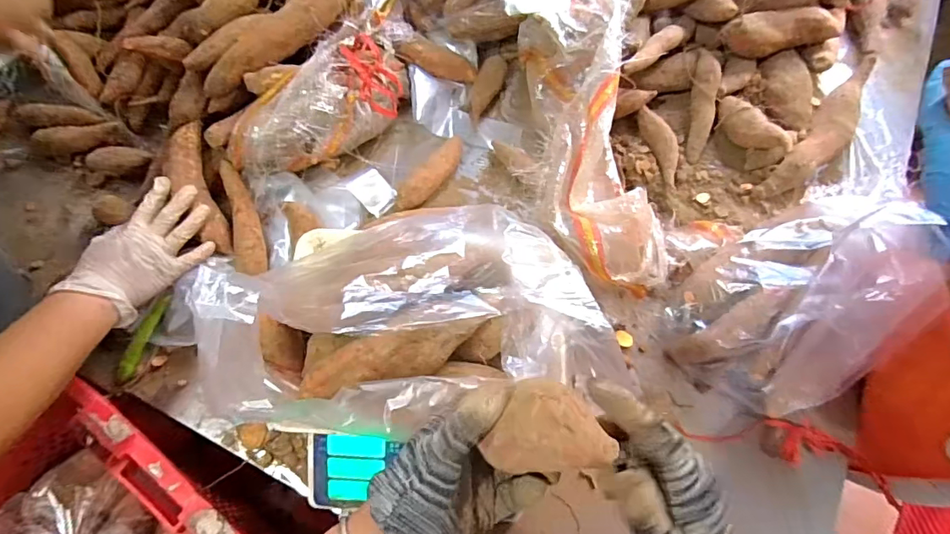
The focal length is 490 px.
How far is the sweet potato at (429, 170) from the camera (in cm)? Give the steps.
Edge pixels: (395, 208), (462, 144)
Physical size ≈ 12.6 cm
Apparent size = √((462 − 395)² + (208 − 144)²) = 93 px
Distance from the camera = focal length × physical size / apparent size = 490 × 12.6 / 93 = 66.4 cm
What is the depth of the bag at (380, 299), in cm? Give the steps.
Edge pixels: (195, 377), (588, 287)
Physical size ≈ 34.2 cm
Apparent size = √((588 − 195)² + (377 − 287)²) = 403 px
Distance from the camera = focal length × physical size / apparent size = 490 × 34.2 / 403 = 41.6 cm
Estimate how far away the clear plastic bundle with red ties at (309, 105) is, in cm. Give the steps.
Edge pixels: (243, 166), (384, 27)
Physical size ≈ 25.9 cm
Apparent size = √((384 − 243)² + (166 − 27)²) = 198 px
Distance from the camera = focal length × physical size / apparent size = 490 × 25.9 / 198 = 64.1 cm
